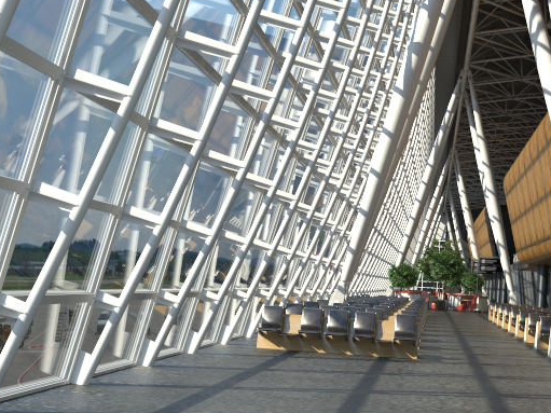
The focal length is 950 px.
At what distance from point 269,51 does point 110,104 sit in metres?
6.80

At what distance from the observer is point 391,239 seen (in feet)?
186

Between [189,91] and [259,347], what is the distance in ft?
24.7

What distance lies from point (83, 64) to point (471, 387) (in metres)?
7.64

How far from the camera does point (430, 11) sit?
997 inches

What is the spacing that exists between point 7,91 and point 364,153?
19.9m

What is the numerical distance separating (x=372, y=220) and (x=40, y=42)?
2018cm

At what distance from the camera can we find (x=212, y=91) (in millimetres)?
14276

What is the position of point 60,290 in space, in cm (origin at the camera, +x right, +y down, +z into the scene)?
(-243, 96, 1078)

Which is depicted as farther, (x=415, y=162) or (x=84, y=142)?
(x=415, y=162)

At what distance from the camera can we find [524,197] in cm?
4512

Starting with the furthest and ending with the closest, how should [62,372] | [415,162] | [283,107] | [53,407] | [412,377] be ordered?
1. [415,162]
2. [283,107]
3. [412,377]
4. [62,372]
5. [53,407]

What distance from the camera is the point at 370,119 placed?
113 ft

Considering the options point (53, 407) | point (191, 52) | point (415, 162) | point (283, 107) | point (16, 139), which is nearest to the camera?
point (16, 139)

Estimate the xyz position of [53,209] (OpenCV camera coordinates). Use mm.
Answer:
(-2302, 41, 9948)

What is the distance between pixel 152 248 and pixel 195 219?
390 centimetres

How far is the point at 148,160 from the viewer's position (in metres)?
12.4

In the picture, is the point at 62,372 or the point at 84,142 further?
the point at 62,372

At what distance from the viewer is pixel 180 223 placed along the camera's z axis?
14.4 meters

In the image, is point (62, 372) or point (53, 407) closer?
point (53, 407)

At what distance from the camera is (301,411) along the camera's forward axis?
1039cm

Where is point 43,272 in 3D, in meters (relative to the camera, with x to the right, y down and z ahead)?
(-2.17, 0.62, 8.95)

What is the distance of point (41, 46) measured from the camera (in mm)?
8688
